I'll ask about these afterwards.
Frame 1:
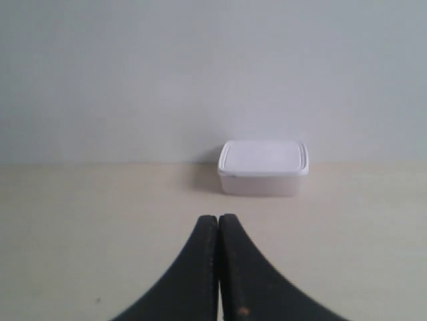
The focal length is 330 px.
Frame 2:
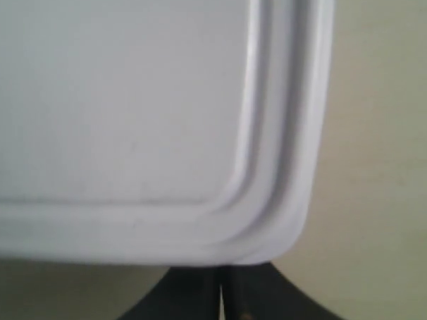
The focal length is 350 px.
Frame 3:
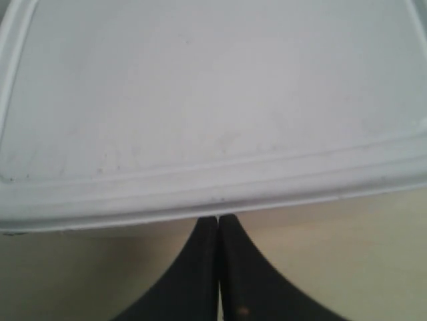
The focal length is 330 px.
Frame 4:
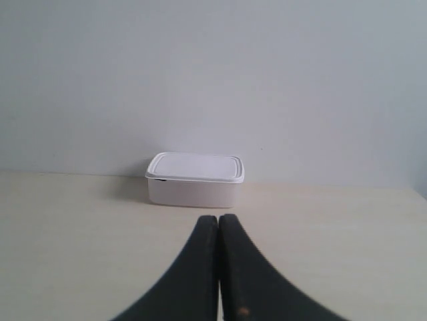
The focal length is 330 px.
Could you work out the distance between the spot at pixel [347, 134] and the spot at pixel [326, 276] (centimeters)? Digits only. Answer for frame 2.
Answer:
5.9
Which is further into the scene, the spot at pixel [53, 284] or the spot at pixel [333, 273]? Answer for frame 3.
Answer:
spot at pixel [53, 284]
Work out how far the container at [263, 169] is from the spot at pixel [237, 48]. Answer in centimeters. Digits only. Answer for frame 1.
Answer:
25.5
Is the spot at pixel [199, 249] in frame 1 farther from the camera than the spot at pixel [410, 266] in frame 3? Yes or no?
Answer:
no
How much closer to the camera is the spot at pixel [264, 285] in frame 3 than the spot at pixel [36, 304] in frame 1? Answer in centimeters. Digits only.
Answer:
46.0
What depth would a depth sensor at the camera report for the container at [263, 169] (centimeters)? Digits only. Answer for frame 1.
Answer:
67.7
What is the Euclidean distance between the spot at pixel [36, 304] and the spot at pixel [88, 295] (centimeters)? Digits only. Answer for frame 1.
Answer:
8.4
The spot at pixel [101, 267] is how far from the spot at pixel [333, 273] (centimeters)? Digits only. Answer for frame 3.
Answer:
11.7
